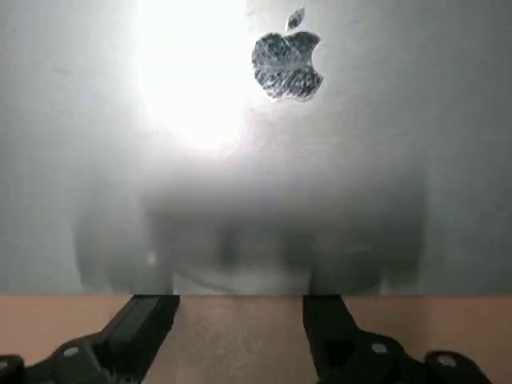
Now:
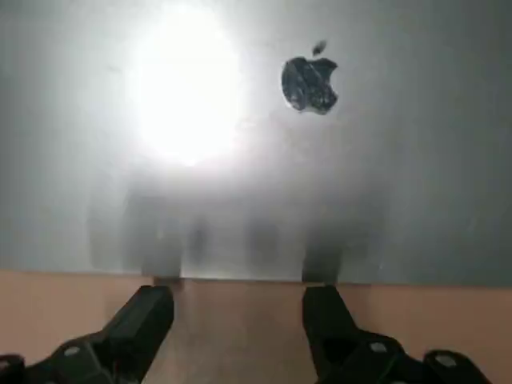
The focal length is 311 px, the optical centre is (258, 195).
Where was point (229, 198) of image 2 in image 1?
out of view
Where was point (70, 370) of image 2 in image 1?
on the gripper
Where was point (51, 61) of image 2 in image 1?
out of view
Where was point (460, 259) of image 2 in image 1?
out of view
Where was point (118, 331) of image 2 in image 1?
on the gripper
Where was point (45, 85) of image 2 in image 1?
out of view
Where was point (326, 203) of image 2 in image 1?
out of view
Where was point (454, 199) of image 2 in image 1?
out of view
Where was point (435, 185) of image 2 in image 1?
out of view
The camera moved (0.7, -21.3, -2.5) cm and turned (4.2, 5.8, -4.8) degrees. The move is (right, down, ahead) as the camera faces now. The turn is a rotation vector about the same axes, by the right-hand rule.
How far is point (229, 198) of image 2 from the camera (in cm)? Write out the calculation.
In image 1: out of view, so can't triangulate
Depth ≈ 16.3 cm
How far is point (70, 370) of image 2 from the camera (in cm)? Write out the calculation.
In image 1: it moves with the camera, so can't triangulate
Depth ≈ 7.7 cm
